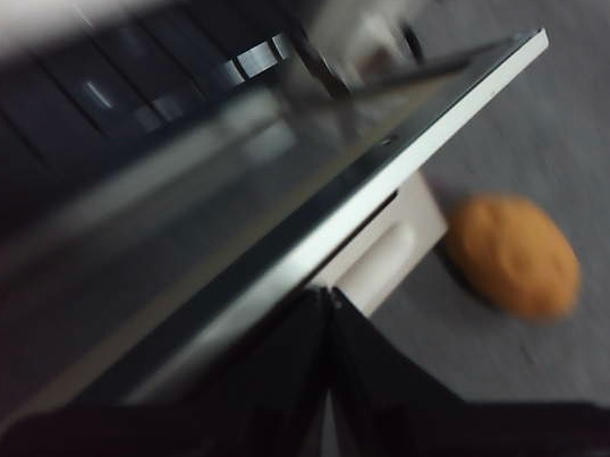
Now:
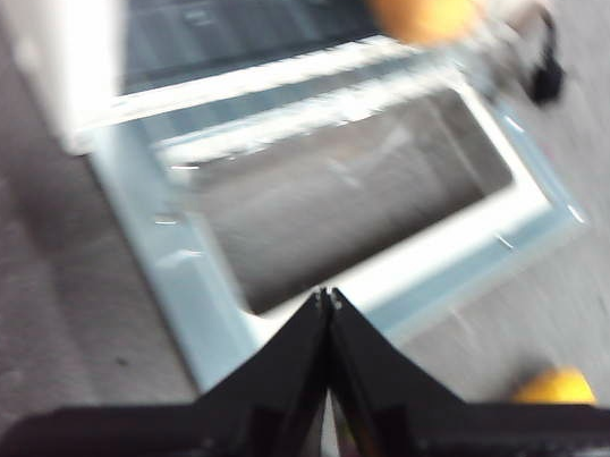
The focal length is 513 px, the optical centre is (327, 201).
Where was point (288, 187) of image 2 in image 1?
hidden
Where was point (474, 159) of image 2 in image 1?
hidden
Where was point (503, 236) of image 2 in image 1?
hidden
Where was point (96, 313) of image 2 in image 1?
out of view
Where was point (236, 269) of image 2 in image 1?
out of view
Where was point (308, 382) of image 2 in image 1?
on the gripper
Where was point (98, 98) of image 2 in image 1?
out of view
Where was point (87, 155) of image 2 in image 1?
out of view
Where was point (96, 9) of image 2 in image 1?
out of view
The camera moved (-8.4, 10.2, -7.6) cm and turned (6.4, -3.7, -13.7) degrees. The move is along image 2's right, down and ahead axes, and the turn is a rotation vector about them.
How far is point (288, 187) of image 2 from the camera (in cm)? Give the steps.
Match in image 1: hidden, so can't triangulate
Depth ≈ 34.4 cm
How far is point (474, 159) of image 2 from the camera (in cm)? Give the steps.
Match in image 1: hidden, so can't triangulate
Depth ≈ 41.8 cm
